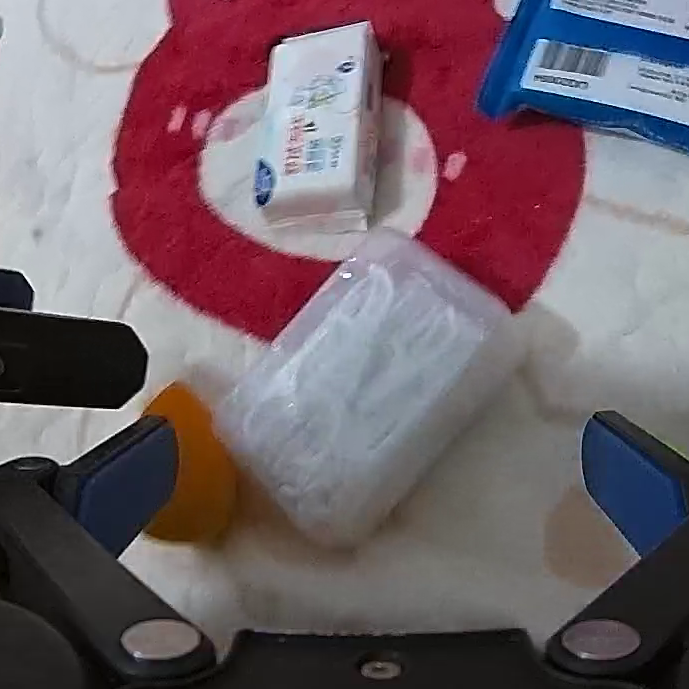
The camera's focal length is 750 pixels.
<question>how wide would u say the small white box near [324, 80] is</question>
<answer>About 0.046 m</answer>
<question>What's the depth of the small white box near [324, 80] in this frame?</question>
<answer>About 0.291 m</answer>
